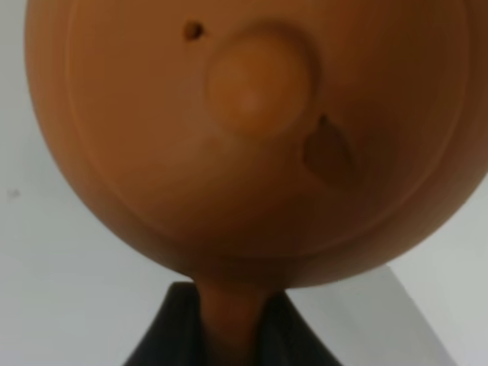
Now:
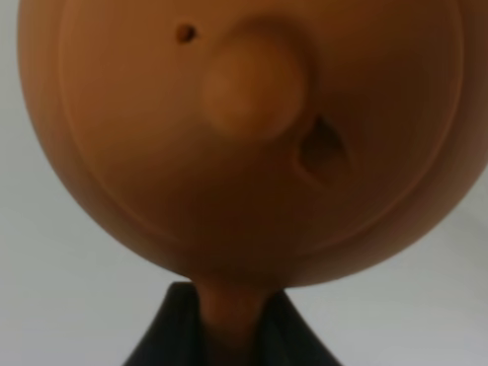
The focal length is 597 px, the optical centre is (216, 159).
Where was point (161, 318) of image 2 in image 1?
on the gripper
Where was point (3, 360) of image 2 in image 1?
out of view
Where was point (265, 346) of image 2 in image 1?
on the gripper
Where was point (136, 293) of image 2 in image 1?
out of view
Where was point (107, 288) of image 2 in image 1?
out of view
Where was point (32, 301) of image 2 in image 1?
out of view
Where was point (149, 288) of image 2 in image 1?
out of view
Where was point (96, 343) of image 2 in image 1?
out of view
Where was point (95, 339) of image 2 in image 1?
out of view
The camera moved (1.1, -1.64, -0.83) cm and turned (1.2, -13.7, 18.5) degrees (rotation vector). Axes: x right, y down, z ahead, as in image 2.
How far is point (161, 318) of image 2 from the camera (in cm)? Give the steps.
Same point in image 1: it moves with the camera, so can't triangulate
Depth: about 10.4 cm
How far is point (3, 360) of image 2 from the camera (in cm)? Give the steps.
Same point in image 1: out of view, so can't triangulate
Depth: about 31.0 cm
